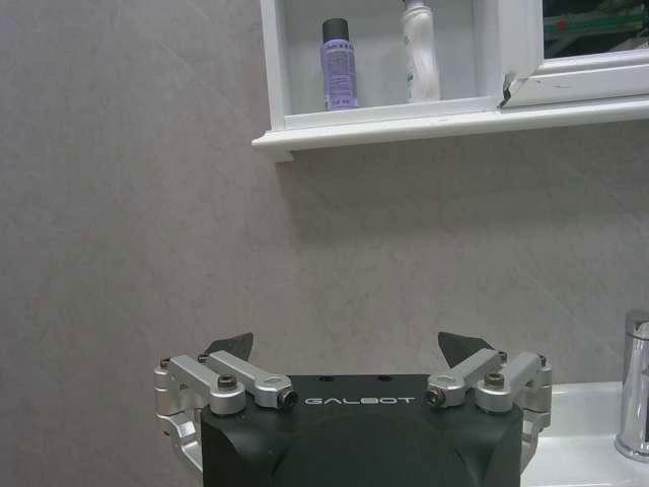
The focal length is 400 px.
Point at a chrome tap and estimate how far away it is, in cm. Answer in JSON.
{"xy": [632, 441], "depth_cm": 52.8}
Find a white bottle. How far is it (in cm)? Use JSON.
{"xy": [420, 22], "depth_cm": 49.3}
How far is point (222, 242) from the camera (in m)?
0.626
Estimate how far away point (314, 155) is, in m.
0.600
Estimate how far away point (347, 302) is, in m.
0.615
